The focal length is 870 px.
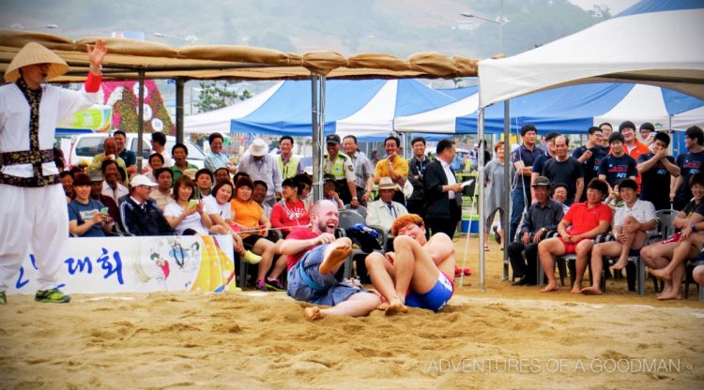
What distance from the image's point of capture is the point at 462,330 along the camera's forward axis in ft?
20.2

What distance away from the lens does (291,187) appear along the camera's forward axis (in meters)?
10.2

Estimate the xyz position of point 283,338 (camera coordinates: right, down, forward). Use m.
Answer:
(-0.45, 0.95, 5.73)

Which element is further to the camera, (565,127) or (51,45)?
(565,127)

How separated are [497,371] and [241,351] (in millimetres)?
1555

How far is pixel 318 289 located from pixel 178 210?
351cm

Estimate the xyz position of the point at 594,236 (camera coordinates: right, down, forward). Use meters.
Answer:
(2.73, 0.47, 9.79)

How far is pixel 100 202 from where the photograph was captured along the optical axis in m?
9.48

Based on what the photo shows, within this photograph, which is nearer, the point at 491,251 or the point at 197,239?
the point at 197,239

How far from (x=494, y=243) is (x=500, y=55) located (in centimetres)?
789

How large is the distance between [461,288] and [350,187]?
2.53 meters

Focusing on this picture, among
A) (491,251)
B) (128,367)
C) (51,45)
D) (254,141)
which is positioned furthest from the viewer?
(491,251)

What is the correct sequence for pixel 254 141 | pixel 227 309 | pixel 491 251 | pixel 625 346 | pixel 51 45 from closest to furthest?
pixel 625 346
pixel 227 309
pixel 51 45
pixel 254 141
pixel 491 251

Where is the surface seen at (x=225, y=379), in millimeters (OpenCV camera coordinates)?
(-666, 973, 4594)

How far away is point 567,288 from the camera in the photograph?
400 inches

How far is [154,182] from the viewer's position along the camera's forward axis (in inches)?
412

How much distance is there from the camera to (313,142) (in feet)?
32.2

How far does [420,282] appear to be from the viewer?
6688 millimetres

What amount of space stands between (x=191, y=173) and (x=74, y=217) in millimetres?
3546

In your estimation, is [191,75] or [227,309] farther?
[191,75]

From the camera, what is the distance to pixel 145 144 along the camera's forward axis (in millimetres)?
23828

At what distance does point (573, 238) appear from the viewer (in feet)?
32.3

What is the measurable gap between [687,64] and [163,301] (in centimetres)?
532
